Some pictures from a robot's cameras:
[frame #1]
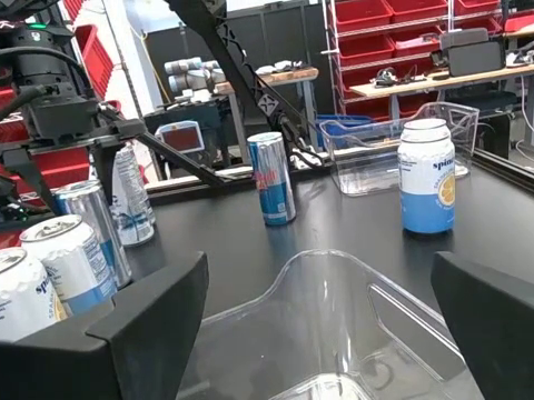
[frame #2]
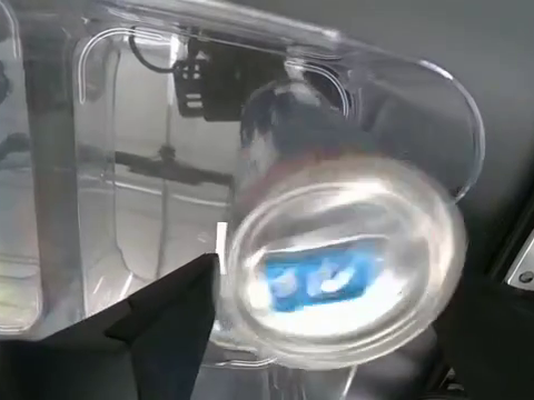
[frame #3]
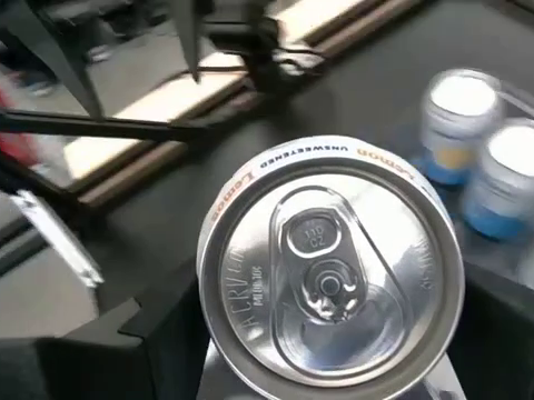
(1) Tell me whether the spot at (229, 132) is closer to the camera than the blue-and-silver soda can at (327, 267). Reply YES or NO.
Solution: NO
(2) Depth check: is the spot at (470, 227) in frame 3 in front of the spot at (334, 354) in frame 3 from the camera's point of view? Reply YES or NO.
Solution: NO
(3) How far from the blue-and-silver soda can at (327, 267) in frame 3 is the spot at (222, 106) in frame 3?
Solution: Around 55 centimetres.
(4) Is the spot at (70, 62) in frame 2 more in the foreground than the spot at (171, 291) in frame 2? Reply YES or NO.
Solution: NO
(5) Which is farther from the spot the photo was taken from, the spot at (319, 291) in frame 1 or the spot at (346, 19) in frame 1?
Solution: The more distant is the spot at (346, 19) in frame 1.
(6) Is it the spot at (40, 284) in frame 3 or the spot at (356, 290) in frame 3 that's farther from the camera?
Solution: Looks like the spot at (40, 284) in frame 3.
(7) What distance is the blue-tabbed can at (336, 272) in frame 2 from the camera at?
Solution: It's 9 centimetres away.
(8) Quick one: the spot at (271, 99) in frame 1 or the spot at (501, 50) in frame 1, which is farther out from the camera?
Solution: The farther one is the spot at (501, 50) in frame 1.
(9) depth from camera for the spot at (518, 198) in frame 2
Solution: 23 centimetres.
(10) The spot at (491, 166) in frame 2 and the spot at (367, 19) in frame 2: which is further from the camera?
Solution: The spot at (491, 166) in frame 2 is the farther one.
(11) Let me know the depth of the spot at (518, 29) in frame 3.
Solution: It's roughly 53 centimetres from the lens.
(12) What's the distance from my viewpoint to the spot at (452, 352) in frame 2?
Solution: Looks like 9 centimetres.
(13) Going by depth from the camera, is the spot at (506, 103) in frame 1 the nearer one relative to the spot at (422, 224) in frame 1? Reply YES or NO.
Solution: NO
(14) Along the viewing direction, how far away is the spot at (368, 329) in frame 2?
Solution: The depth is 9 centimetres.
